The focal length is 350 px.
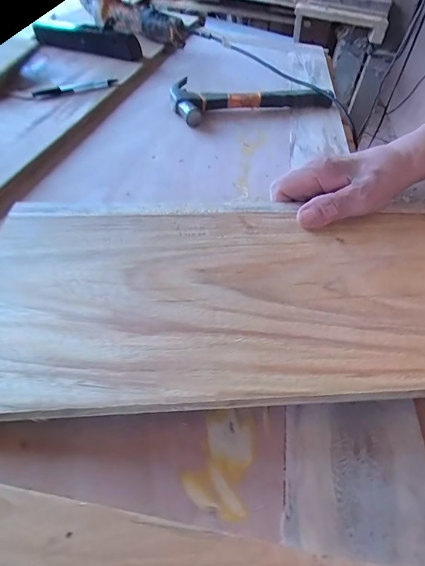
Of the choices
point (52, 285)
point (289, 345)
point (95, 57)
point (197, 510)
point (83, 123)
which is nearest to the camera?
point (197, 510)

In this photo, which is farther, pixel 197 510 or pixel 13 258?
pixel 13 258

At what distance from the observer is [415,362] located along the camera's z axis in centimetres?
23.6

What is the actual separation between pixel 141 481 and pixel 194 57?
864 mm

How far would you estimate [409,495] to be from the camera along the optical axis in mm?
210

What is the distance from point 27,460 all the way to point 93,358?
65 mm

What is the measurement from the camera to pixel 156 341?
0.238 meters

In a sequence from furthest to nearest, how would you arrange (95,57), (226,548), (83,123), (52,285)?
(95,57), (83,123), (52,285), (226,548)

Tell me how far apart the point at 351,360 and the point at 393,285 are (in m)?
0.090

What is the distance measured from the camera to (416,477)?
0.219m

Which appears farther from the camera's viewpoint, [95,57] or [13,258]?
[95,57]

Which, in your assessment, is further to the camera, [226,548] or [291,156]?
[291,156]

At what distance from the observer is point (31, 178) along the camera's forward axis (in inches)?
14.93

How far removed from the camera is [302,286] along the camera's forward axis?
10.97 inches

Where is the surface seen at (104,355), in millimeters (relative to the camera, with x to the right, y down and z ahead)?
(-70, 47, 228)

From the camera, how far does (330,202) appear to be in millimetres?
324

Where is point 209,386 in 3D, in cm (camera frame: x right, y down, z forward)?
(-0.2, 6.4, 21.7)

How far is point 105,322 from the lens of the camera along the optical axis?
0.247 meters

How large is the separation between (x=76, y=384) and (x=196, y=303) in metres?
0.097

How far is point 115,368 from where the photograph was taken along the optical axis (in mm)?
223

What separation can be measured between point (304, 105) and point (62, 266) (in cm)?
57.7

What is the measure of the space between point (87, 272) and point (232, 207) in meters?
0.156

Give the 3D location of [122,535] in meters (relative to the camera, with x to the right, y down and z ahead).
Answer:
(-0.043, 0.122, 0.170)
